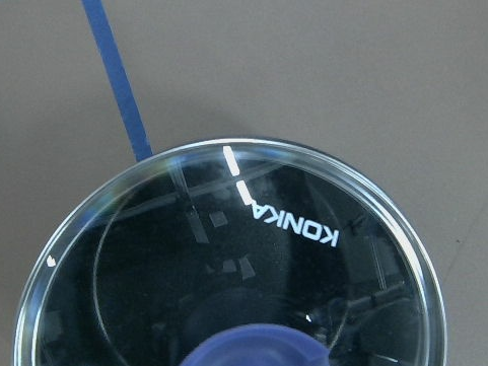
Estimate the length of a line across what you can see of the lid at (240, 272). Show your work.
Real span ≈ 17.8 cm
Edges: (32, 272), (432, 272)
Span in the image = 432 − 32 = 400 px
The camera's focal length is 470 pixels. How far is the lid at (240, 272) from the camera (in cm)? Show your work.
Distance from the camera = focal length × real span / span in the image = 470 × 17.8 / 400 = 20.9 cm
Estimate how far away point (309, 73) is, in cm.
27.5
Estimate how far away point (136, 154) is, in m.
0.268
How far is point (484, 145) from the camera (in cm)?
29.0
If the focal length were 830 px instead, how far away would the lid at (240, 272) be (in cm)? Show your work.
Distance from the camera = focal length × real span / span in the image = 830 × 17.8 / 400 = 36.9 cm
